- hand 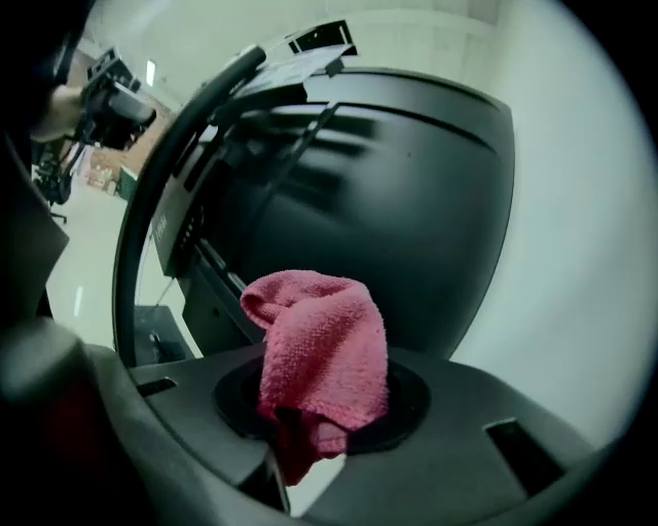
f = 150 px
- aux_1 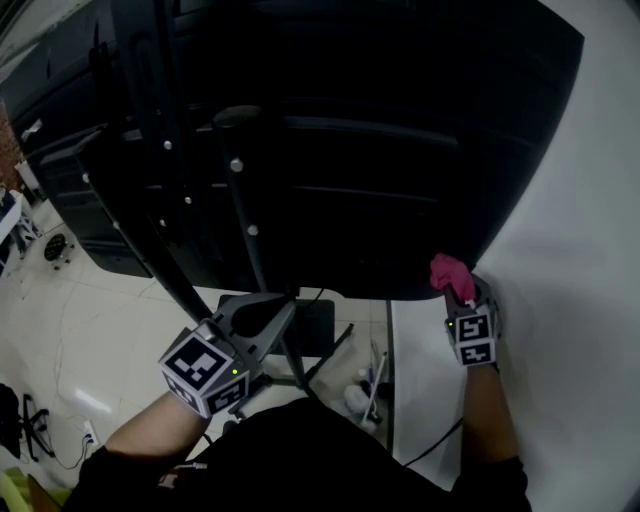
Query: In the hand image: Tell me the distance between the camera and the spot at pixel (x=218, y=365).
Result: Approximately 5.6 centimeters.
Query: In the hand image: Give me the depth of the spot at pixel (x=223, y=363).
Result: Approximately 5.8 centimeters.
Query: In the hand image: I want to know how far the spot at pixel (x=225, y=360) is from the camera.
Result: Approximately 6.0 centimeters.
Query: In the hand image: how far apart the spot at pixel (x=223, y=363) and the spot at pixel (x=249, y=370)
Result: Approximately 1.3 centimeters.
